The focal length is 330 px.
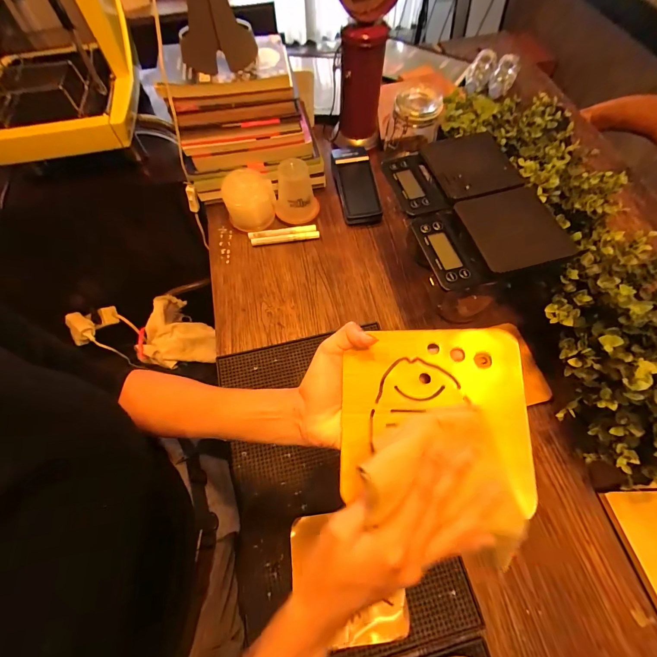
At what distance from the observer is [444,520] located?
0.229 metres

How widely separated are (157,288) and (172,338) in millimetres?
181

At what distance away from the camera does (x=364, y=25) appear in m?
0.622

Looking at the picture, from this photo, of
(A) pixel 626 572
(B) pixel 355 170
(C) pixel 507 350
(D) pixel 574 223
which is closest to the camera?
(C) pixel 507 350

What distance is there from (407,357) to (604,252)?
395 mm

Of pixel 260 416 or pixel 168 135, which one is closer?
pixel 260 416

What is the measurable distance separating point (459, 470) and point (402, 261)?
507 mm

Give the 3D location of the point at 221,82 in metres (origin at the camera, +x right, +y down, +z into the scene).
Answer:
(-0.185, -0.426, 0.569)

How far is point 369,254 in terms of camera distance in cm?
68.1

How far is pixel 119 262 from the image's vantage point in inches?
36.59

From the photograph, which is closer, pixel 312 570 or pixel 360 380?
pixel 312 570

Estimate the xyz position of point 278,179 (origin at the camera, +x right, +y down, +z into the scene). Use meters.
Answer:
(-0.109, -0.324, 0.716)

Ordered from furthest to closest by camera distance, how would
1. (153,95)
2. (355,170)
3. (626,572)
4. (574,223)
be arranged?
(153,95), (355,170), (574,223), (626,572)

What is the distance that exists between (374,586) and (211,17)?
3.016 ft

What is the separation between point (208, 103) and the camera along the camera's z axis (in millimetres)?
595

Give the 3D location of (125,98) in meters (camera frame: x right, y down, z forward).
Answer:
(-0.490, -0.555, 0.794)

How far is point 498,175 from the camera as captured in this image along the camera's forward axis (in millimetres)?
505

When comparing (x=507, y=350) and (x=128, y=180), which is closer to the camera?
(x=507, y=350)

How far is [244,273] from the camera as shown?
668 millimetres

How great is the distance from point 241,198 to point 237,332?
275 millimetres

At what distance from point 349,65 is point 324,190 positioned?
0.785 ft

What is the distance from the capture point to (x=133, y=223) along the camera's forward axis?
0.846 meters

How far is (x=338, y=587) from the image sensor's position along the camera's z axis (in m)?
0.215
